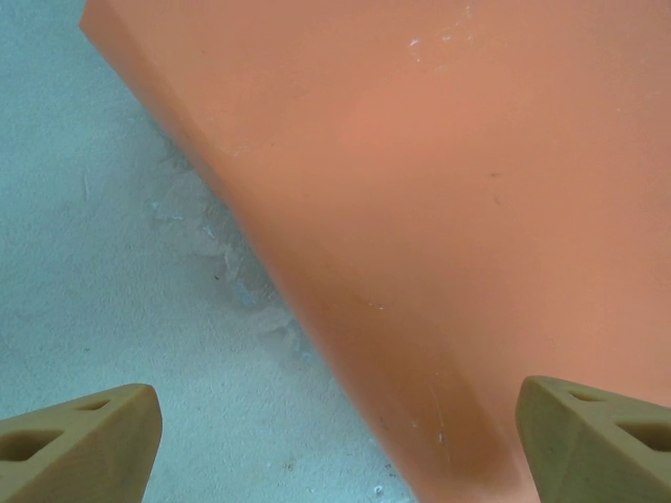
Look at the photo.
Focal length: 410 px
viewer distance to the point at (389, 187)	116 mm
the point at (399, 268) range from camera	116 mm
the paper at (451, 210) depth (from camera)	119 mm
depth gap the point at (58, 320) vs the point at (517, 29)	33 mm
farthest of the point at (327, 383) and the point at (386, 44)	the point at (327, 383)
